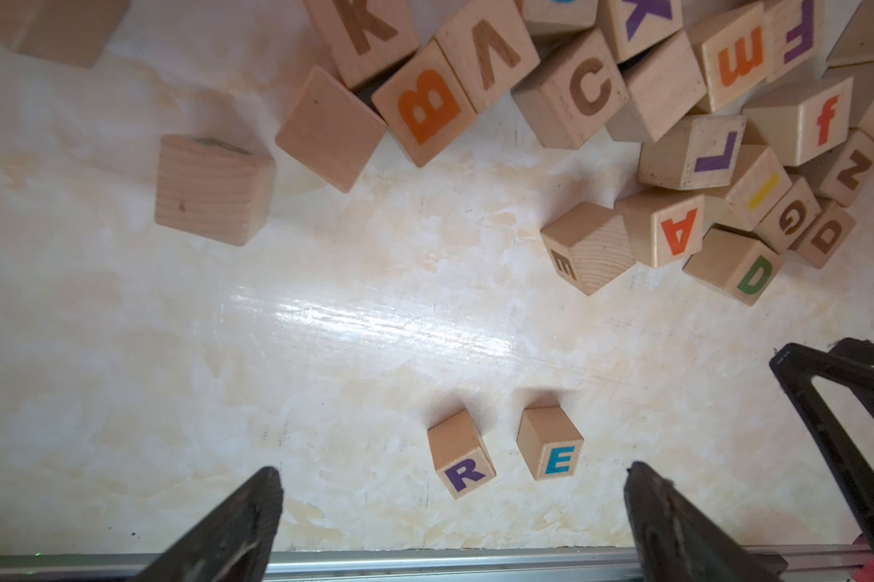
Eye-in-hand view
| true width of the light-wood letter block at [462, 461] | 1.2in |
